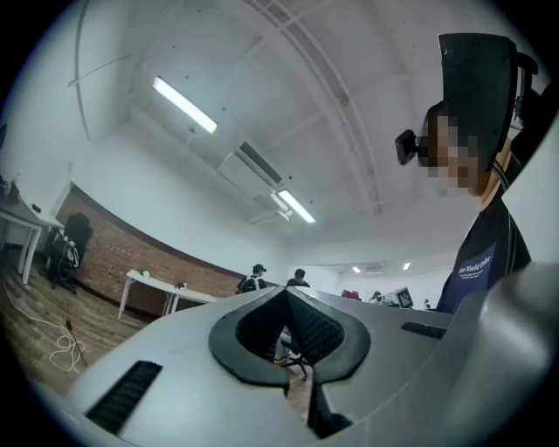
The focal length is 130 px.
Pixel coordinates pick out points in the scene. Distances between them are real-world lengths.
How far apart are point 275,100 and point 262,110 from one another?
267 mm

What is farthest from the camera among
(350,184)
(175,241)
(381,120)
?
(350,184)

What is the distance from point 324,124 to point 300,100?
537 millimetres

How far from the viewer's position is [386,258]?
2.755 m

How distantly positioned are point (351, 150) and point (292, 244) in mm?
3471

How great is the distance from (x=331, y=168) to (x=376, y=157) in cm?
92.7

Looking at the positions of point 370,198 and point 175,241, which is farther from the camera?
point 370,198

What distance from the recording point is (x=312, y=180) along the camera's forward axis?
9.538ft

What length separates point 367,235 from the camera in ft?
10.709

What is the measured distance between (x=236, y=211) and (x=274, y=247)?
67.37 inches

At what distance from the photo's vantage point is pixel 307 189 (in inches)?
125.52

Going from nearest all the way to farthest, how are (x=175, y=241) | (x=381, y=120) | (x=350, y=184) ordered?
1. (x=381, y=120)
2. (x=175, y=241)
3. (x=350, y=184)

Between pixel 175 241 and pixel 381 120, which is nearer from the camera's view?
pixel 381 120

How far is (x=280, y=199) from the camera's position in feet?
8.849

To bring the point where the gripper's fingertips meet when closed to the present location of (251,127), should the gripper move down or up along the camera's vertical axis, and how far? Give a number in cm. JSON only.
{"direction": "up", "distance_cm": 174.5}

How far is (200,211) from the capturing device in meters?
2.648

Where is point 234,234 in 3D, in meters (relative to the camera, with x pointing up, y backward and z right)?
(-0.288, -3.243, -1.291)

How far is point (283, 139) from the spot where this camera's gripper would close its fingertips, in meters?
2.596

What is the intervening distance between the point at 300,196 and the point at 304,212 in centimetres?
53.2

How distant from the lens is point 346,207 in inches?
136.28

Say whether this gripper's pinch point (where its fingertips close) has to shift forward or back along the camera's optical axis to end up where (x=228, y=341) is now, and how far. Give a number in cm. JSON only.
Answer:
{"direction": "back", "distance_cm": 6.8}

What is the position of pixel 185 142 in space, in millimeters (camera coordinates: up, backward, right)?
(1593, -2013, -1965)

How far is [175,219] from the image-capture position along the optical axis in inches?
86.81

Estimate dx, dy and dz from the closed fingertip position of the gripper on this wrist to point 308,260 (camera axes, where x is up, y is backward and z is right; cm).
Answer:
(-112.7, -393.0, 73.4)

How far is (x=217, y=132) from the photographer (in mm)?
2072

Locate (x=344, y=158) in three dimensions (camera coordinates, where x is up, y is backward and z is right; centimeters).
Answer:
(125.7, -229.2, 114.9)

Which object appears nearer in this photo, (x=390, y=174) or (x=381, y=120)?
(x=381, y=120)
